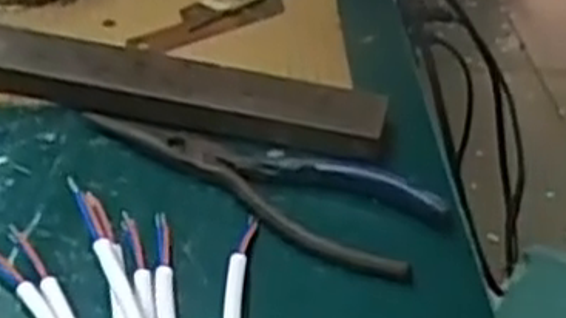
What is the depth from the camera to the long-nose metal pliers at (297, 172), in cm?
41.9
